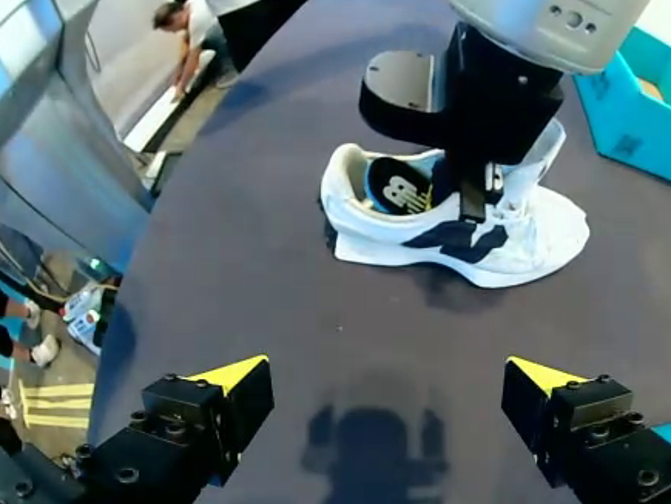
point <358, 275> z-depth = 34 cm
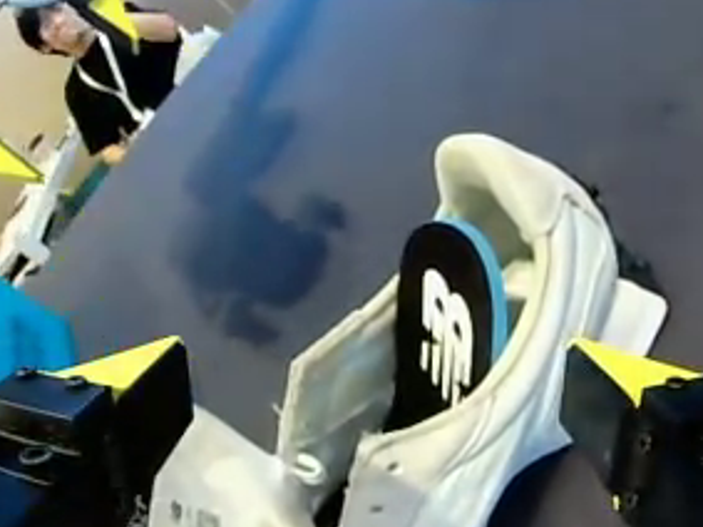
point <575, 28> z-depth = 34 cm
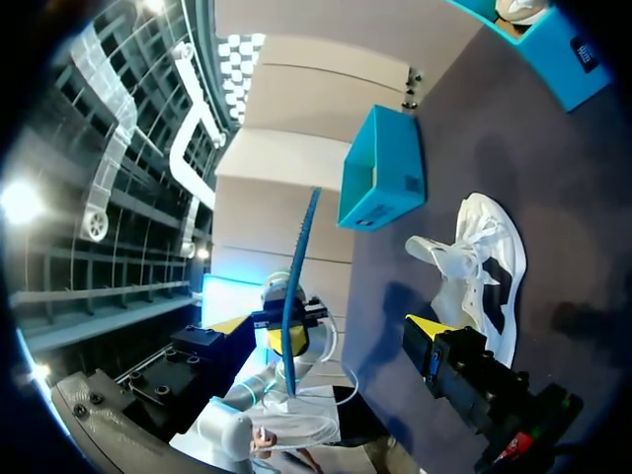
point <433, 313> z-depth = 39 cm
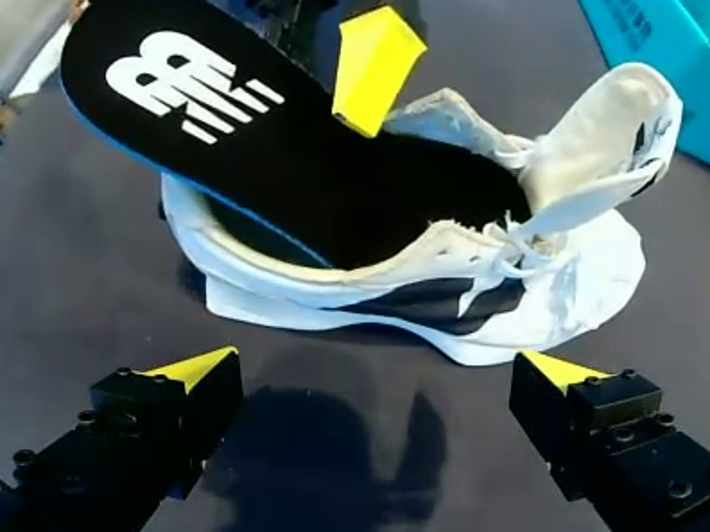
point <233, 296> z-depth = 20 cm
